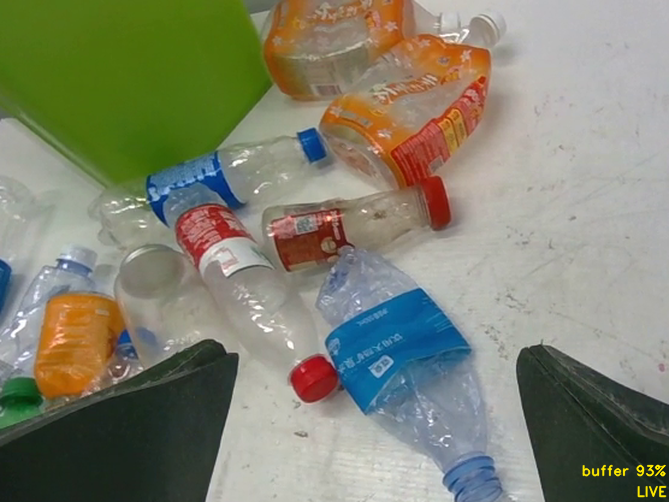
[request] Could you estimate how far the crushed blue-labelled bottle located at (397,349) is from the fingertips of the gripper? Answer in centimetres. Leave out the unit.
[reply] 20.7
